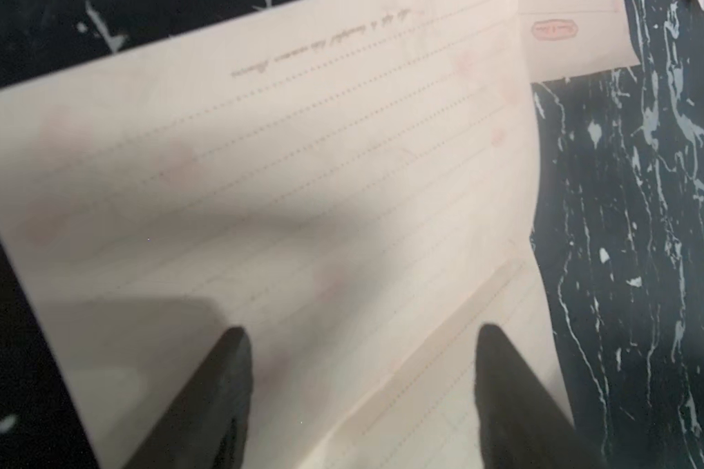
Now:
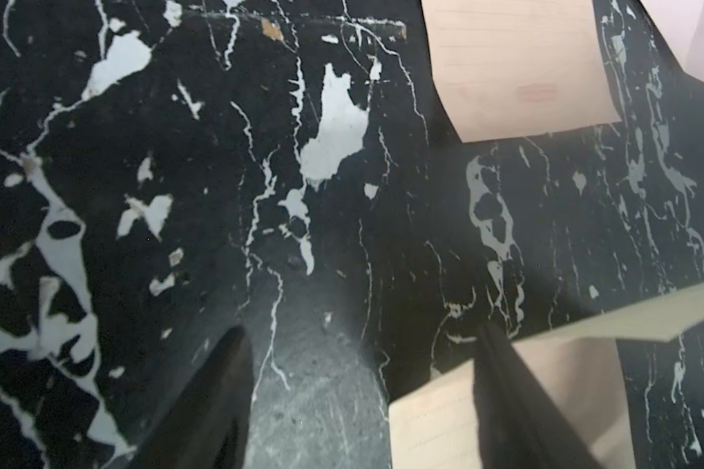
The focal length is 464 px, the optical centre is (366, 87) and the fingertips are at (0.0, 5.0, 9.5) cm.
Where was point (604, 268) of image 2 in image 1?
[615, 228]
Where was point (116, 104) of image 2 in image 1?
out of view
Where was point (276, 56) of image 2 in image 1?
out of view
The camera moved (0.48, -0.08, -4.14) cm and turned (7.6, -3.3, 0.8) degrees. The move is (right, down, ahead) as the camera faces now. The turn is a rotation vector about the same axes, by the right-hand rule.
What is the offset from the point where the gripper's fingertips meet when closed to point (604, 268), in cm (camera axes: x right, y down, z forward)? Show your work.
In image 1: (615, 228)
Lens distortion: small
With the camera's turn undone = (615, 228) rotated by (-7.6, 3.3, -0.8) degrees = (667, 301)
Disparity in x = 667 − 604 = 63 px
Pixels from centre = 667 − 366 = 301 px
Depth = (focal length × move right − pixels from centre × move ahead) / disparity = (464 × 0.48 − 301 × (-4.14)) / 63 = (222.72 − (-1246.14)) / 63 = 1468.86 / 63 = 23.3 cm
Right of the camera ≈ 12.0 cm
Down from the camera ≈ 8.5 cm
From the fingertips = (right, down, depth) − fingertips = (12.0, 8.5, 23.3) − (0.0, 5.0, 9.5) = (12.0, 3.5, 13.8) cm
Would the fingertips close on that exact spot? no
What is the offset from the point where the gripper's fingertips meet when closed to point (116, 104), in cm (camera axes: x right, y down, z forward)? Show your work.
In image 1: out of view, so can't triangulate
Depth by eye ≈ 13.3 cm
Right of the camera = (x − centre x) × depth / focal length = (116 − 366) × 13.3 / 464 = -7.2 cm
Down from the camera = (y − centre y) × depth / focal length = (104 − 87) × 13.3 / 464 = 0.5 cm
From the fingertips = (right, down, depth) − fingertips = (-7.2, 0.5, 13.3) − (0.0, 5.0, 9.5) = (-7.2, -4.5, 3.8) cm
Would the fingertips close on that exact spot? no
